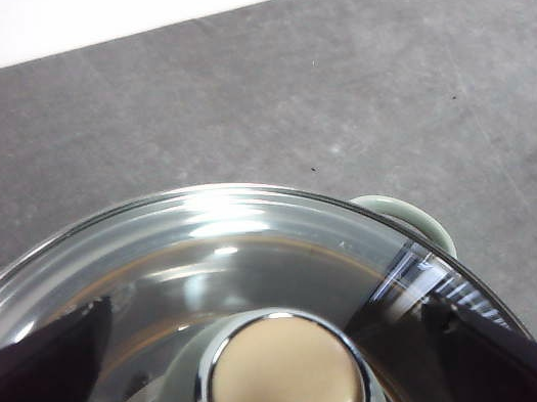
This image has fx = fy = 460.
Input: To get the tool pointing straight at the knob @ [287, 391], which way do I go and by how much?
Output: 5 mm right, 11 mm down
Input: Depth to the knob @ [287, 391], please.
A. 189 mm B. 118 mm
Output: B
